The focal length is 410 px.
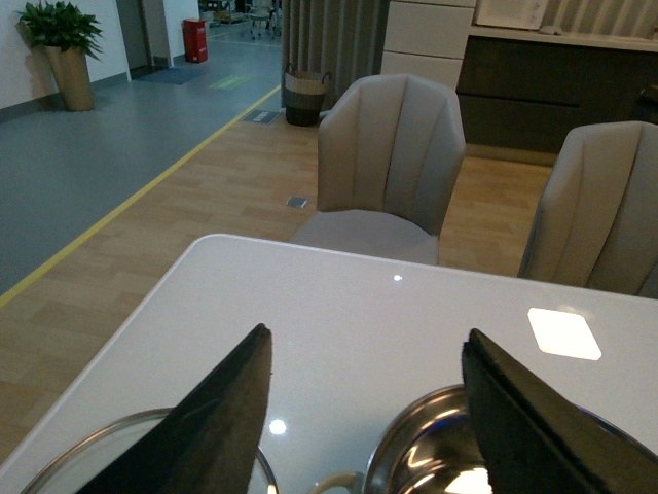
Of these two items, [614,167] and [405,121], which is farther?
[405,121]

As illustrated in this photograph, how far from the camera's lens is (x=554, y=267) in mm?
1081

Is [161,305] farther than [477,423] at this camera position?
Yes

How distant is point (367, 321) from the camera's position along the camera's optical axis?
605mm

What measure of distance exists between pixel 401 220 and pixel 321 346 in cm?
98.7

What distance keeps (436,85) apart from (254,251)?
0.920m

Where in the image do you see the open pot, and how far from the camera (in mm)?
[437,457], 323 mm

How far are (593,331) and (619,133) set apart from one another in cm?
66.7

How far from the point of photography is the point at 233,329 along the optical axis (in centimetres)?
57.5

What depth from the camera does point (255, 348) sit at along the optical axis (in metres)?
0.089

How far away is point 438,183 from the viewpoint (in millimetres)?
1316

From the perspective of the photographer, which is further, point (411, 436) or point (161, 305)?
point (161, 305)

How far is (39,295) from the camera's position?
1.736m

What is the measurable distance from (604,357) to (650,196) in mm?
678

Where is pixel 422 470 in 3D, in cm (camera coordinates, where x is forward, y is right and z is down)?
(31.8, 7.3, 17.0)

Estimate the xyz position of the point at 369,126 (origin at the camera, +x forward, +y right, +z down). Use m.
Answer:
(1.385, 0.140, -0.428)

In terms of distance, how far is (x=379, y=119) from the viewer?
1376 millimetres

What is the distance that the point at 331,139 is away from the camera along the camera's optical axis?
4.445 ft
